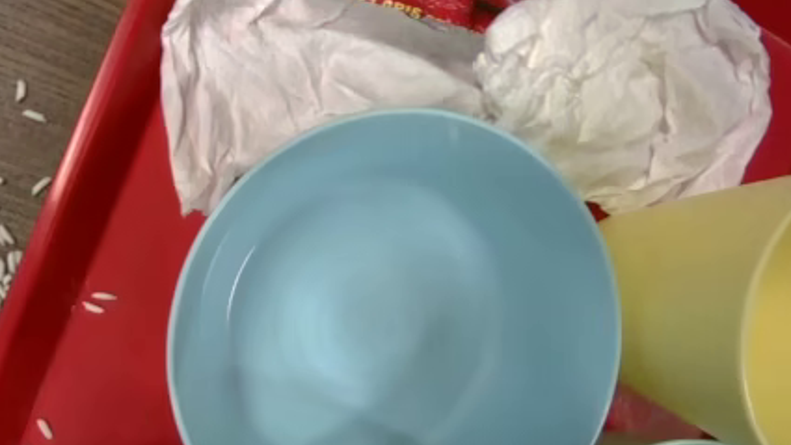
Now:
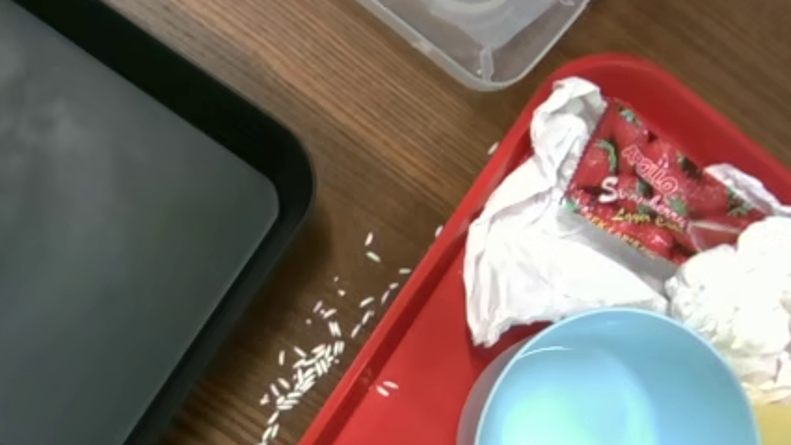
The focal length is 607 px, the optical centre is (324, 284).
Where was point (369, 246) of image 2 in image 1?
[24, 101]
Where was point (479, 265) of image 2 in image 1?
[190, 93]
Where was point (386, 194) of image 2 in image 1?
[31, 14]
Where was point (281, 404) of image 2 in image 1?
out of view
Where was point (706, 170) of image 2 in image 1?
out of view
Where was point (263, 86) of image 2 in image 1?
out of view
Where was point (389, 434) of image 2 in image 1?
[119, 364]
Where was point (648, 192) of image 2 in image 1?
out of view
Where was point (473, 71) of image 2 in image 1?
out of view
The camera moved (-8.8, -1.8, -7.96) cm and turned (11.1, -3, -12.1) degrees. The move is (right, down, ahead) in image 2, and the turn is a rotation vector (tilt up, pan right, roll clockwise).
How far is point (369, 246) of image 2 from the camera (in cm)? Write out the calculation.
Same point in image 1: (24, 101)
Lens distortion: small
With the camera's turn undone = (24, 101) rotated by (-11.1, 3, 12.1) degrees = (105, 175)
Parallax in x = 105 − 369 = -264 px
Pixels from centre = 105 − 324 = -219 px
Depth = (focal length × move right − pixels from centre × move ahead) ÷ parallax = (607 × (-8.8) − (-219) × (-7.96)) ÷ (-264) = (-5341.6 − 1743.24) ÷ (-264) = -7084.84 ÷ (-264) = 26.8 cm
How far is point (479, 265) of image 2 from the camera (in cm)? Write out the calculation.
Same point in image 1: (190, 93)
Lens distortion: small
With the camera's turn undone = (190, 93) rotated by (-11.1, 3, 12.1) degrees = (257, 198)
Parallax in x = 257 − 479 = -222 px
Pixels from centre = 257 − 324 = -67 px
Depth = (focal length × move right − pixels from centre × move ahead) ÷ parallax = (607 × (-8.8) − (-67) × (-7.96)) ÷ (-222) = (-5341.6 − 533.32) ÷ (-222) = -5874.92 ÷ (-222) = 26.5 cm
